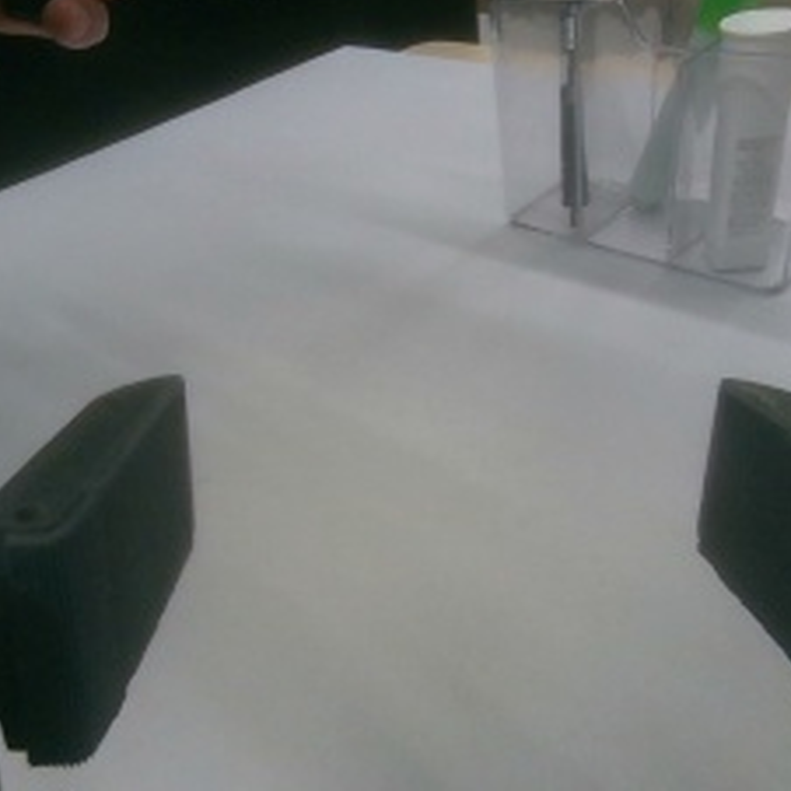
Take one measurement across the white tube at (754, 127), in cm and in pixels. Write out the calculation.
Real size ≈ 8.8 cm
Endpoints: (740, 269), (766, 11)
Size in pixels = √((766 - 740)² + (269 - 11)²) = 259 px
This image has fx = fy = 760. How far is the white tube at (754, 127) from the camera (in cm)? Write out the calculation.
Depth = focal length × real size / size in pixels = 760 × 8.8 / 259 = 25.8 cm
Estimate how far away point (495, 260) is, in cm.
33.3
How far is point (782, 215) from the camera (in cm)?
26.2
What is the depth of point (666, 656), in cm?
17.7
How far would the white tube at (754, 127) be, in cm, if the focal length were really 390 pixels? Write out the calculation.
Depth = focal length × real size / size in pixels = 390 × 8.8 / 259 = 13.3 cm
